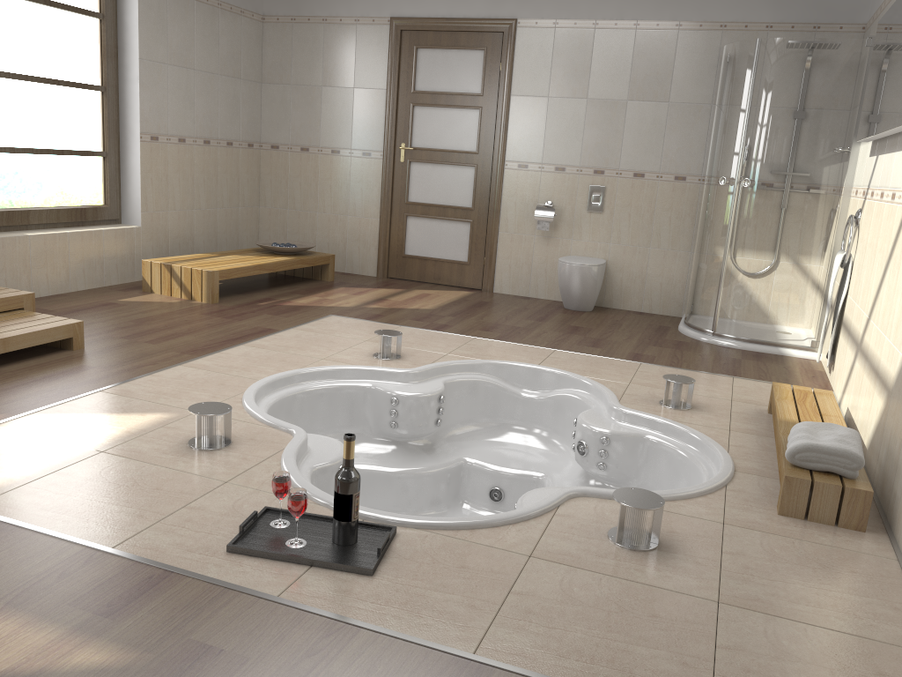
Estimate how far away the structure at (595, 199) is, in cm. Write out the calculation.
Edge pixels: (597, 185), (595, 212)
Physical size ≈ 20.9 cm
Size in the image = sqrt((597 - 595)^2 + (212 - 185)^2) = 27 px
Focal length ≈ 780 px
Distance from the camera = focal length * physical size / size in the image = 780 * 20.9 / 27 = 603.8 cm
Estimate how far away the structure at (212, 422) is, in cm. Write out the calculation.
Edge pixels: (210, 401), (210, 449)
Physical size ≈ 17.1 cm
Size in the image = 449 - 401 = 48 px
Distance from the camera = focal length * physical size / size in the image = 780 * 17.1 / 48 = 277.9 cm
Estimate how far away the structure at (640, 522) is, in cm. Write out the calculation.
Edge pixels: (636, 487), (636, 550)
Physical size ≈ 18.3 cm
Size in the image = 550 - 487 = 63 px
Distance from the camera = focal length * physical size / size in the image = 780 * 18.3 / 63 = 226.6 cm
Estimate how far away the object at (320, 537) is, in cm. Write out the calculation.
Edge pixels: (240, 526), (386, 551)
Physical size ≈ 40.8 cm
Size in the image = sqrt((386 - 240)^2 + (551 - 526)^2) = 148 px
Distance from the camera = focal length * physical size / size in the image = 780 * 40.8 / 148 = 215.0 cm
